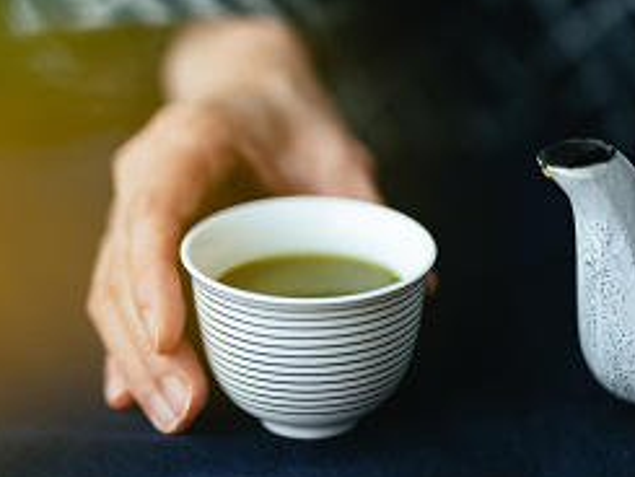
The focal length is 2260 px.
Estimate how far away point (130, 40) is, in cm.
88.9
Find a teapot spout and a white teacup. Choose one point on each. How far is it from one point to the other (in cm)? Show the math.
Teapot spout: pixel (623, 270), depth ≈ 64.3 cm
White teacup: pixel (309, 333), depth ≈ 65.3 cm
Difference in the image plane ≈ 9.1 cm
Depth difference = 65.3 − 64.3 = 1.0 cm
Total distance = √(difference in the image plane² + depth difference²) = √(9.1² + 1.0²) = 9.2 cm
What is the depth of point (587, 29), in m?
0.891
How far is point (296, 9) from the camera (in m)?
0.865
